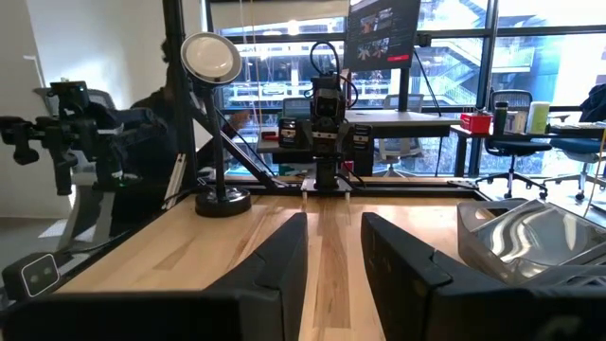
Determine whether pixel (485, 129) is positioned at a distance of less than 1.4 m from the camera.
no
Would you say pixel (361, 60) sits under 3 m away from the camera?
yes
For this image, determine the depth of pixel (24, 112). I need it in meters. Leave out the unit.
2.29
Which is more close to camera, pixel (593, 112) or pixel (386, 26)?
pixel (386, 26)
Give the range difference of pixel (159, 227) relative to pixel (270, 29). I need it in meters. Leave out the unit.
-2.68
